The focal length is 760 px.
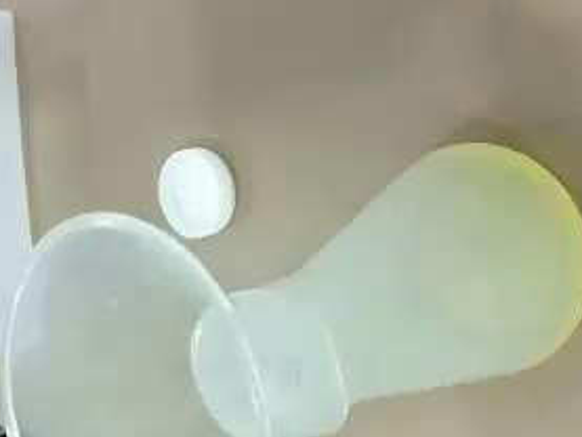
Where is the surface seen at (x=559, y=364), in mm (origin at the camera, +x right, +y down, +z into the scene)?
(124, 65, 329)

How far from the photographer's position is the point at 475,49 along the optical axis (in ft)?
1.087

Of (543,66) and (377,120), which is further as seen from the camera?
(377,120)

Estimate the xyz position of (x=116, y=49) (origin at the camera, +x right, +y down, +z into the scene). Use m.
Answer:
(-0.114, -0.113, 0.486)

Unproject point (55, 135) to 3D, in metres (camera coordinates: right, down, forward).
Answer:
(-0.174, -0.064, 0.547)

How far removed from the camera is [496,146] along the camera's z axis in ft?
1.089

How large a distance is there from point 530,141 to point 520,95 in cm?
2.1

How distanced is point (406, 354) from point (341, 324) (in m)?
0.030

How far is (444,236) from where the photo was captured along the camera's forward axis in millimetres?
262

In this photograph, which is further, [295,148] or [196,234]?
[196,234]

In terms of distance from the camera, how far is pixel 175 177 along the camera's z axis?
45.7 centimetres

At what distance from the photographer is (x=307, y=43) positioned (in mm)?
389

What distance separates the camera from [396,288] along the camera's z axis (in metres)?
0.232

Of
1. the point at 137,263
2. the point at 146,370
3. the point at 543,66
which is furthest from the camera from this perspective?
the point at 543,66

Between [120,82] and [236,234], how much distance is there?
0.440ft

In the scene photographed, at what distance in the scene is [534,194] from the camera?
0.303m

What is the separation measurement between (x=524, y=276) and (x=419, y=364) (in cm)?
7.0

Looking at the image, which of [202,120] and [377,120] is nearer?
[377,120]

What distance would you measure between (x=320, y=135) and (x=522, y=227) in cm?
13.7

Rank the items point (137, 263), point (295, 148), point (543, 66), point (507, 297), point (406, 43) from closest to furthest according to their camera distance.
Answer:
point (137, 263)
point (507, 297)
point (543, 66)
point (406, 43)
point (295, 148)

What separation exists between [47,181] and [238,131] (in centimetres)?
20.9

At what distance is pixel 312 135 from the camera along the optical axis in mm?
398

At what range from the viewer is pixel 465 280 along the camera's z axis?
254 mm
